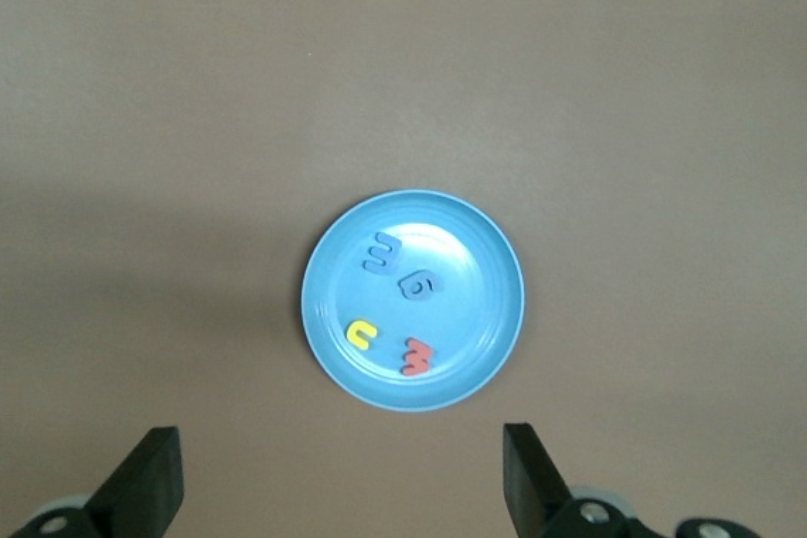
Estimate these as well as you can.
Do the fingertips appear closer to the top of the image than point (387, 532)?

Yes.

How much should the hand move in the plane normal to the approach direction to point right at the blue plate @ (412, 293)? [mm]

Go 44 millimetres to the right and 34 millimetres down.

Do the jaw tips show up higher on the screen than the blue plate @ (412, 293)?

No.

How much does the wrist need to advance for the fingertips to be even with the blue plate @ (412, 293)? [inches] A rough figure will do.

Around 13 inches to go.

